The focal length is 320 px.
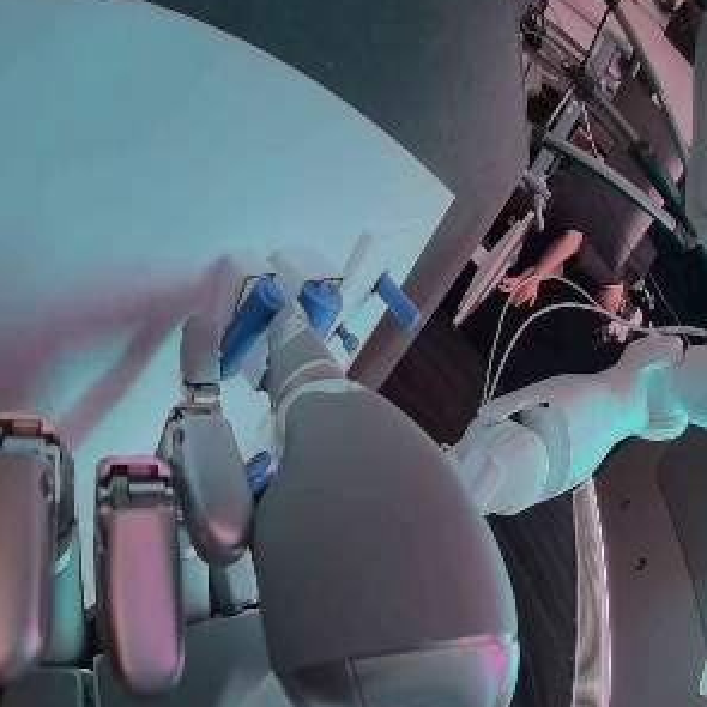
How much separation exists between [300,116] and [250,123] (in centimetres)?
2.5

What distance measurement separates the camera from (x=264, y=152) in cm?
11.1

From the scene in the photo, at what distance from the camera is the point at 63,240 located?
62 millimetres

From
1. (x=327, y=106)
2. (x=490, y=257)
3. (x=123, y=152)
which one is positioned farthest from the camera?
(x=490, y=257)

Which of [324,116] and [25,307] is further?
[324,116]

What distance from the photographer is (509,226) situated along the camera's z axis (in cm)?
158.0

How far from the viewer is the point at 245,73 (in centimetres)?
8.6

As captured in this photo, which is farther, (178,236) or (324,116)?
(324,116)

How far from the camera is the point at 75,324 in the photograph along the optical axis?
0.254ft

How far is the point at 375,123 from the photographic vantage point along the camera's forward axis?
0.518ft

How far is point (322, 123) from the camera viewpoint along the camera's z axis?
0.417 ft

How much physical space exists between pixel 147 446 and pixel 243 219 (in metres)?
0.11

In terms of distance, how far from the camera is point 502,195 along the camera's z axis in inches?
22.30

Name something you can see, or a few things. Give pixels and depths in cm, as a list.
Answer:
- small blue peg (257, 319): 12.6 cm

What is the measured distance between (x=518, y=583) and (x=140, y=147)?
1.98m

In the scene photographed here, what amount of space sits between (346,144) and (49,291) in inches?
5.29

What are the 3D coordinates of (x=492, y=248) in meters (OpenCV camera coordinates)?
(0.737, -0.448, 1.653)

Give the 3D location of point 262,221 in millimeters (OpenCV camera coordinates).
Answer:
(-37, -46, 131)
